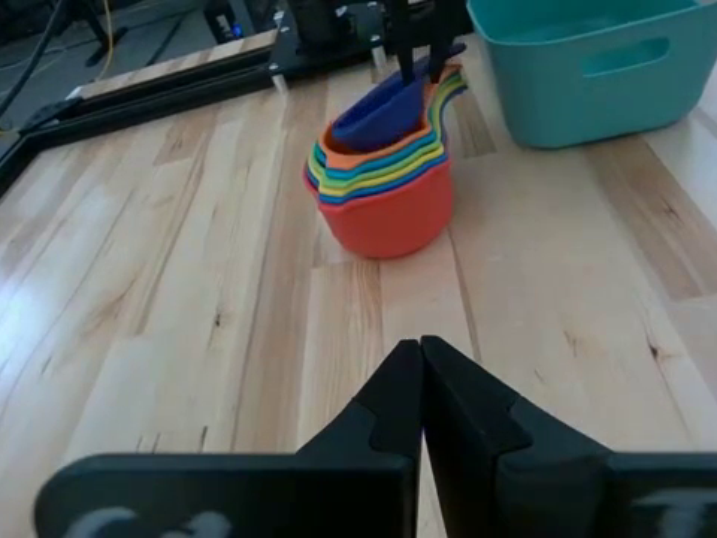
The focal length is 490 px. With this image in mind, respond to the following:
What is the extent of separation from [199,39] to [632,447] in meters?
3.662

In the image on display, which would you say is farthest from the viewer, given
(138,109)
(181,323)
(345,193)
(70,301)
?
(138,109)

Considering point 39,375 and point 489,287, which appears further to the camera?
point 39,375

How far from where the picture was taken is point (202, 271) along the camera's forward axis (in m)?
0.330

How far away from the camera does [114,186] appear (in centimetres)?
45.9

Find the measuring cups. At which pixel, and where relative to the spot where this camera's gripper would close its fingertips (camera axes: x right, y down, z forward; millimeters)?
[383,178], offset (-1, -66, 137)

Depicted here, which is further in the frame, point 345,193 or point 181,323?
point 181,323

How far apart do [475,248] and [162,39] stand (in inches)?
154.45

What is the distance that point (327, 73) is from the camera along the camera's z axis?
503 mm

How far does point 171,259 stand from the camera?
0.350 metres

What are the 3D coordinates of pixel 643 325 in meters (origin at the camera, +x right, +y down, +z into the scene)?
(0.128, 0.025, 0.213)

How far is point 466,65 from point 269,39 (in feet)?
0.975

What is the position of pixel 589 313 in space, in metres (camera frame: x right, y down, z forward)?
(0.109, 0.021, 0.225)

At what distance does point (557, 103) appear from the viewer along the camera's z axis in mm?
285

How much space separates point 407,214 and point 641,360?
0.130 meters

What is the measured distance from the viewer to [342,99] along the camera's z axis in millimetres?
454

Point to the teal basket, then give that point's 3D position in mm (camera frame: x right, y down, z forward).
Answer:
(592, 60), at (131, -117, 268)

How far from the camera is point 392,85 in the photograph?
0.893 feet

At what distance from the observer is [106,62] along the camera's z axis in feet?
11.390
